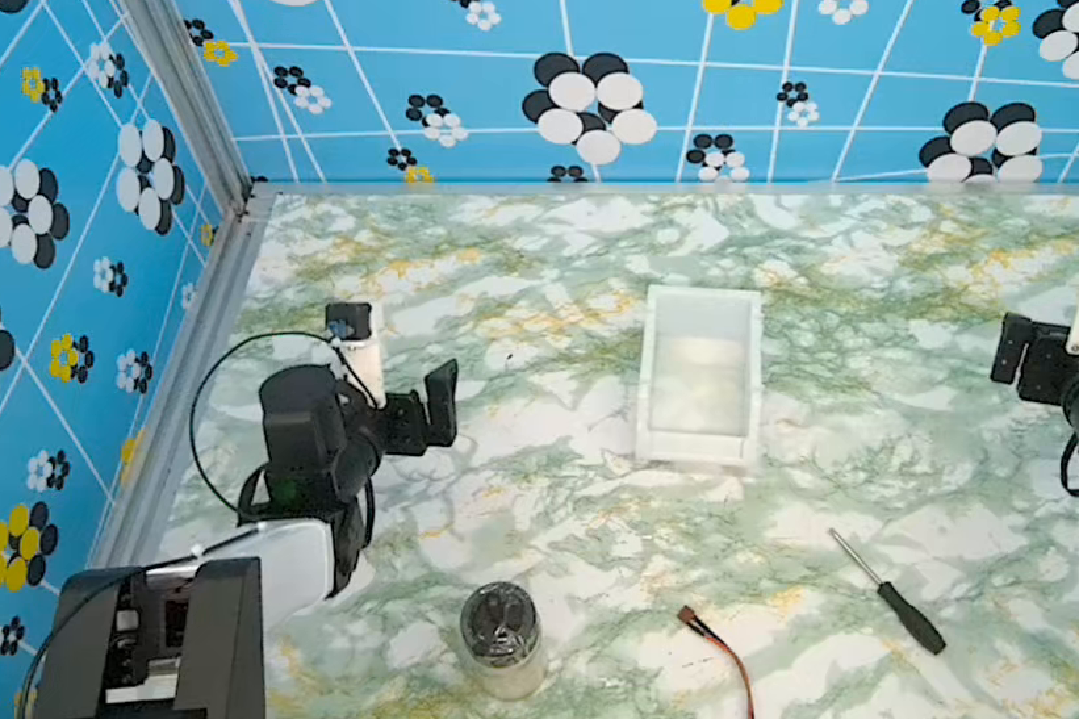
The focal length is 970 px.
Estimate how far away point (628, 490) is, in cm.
96.4
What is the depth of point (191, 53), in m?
1.101
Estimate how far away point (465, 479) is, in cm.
97.6
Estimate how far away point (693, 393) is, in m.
1.045
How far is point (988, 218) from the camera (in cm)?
119.3
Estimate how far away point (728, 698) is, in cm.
84.0
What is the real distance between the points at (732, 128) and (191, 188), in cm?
66.7
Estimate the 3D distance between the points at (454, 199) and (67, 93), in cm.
43.3
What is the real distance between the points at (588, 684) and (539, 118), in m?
0.653
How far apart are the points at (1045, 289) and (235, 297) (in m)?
0.945
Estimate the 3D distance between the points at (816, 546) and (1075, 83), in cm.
62.0
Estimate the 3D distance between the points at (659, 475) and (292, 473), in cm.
38.3
